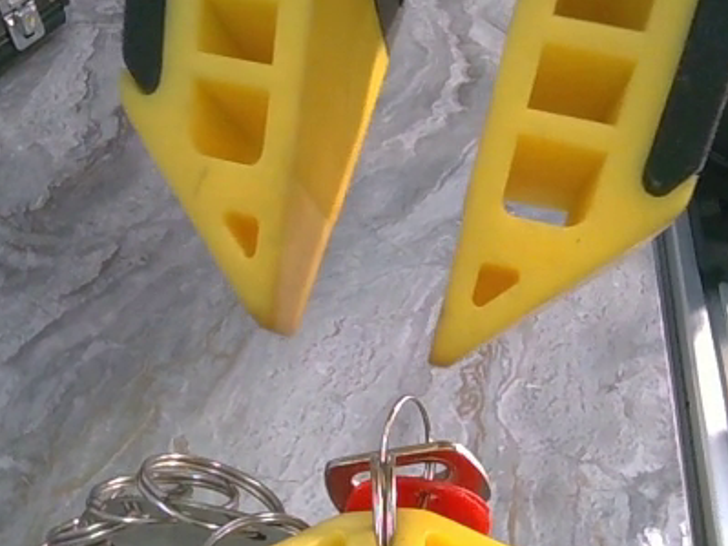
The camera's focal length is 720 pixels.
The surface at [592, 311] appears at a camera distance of 334 mm.
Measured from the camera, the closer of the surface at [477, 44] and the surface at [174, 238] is the surface at [174, 238].
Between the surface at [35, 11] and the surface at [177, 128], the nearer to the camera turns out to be the surface at [177, 128].
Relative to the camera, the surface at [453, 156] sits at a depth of 414 mm.
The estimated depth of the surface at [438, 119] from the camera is 439 mm.
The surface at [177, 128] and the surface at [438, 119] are 360 mm apart.
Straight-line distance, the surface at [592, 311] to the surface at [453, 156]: 130 mm.
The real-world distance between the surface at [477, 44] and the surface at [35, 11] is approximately 296 mm.
